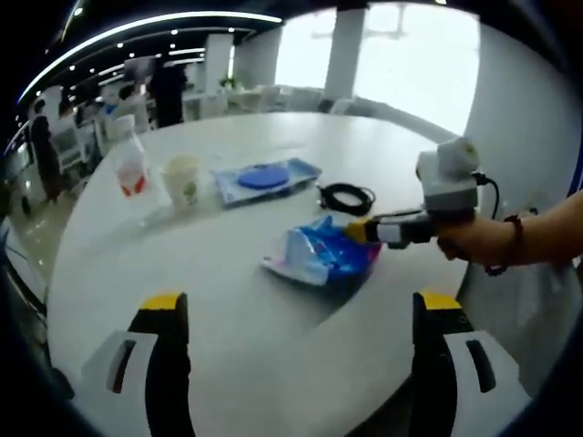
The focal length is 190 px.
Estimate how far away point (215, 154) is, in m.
0.488
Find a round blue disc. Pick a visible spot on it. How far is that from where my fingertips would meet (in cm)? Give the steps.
Where the fingertips would meet: pixel (295, 287), depth ≈ 12.4 cm
Round blue disc: pixel (264, 177), depth ≈ 38.2 cm
Forward = object depth − fingertip depth = 38.2 − 12.4 = 25.8 cm
Right of the fingertips ≈ -6.7 cm
Down from the fingertips ≈ -12.4 cm
Straight-line distance = √(forward² + right² + down²) = √(25.8² + (-6.7)² + (-12.4)²) = 29.4 cm
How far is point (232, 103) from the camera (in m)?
2.805
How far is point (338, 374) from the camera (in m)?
0.133
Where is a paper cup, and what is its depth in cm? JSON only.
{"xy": [178, 172], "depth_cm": 23.7}
